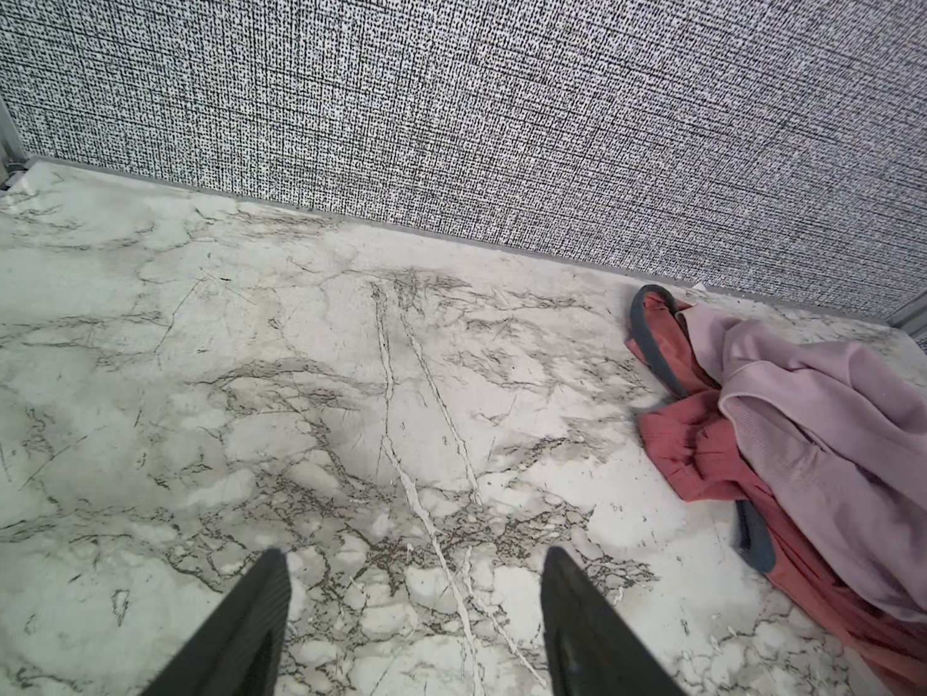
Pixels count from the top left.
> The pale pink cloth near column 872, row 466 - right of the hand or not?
yes
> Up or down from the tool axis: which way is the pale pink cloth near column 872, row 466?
down
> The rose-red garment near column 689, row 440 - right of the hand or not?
yes
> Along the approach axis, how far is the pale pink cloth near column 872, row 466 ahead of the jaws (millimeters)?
171
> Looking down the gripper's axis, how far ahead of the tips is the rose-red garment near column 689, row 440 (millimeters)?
216
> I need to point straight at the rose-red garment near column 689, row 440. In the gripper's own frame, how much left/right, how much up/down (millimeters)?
right by 241; down by 149
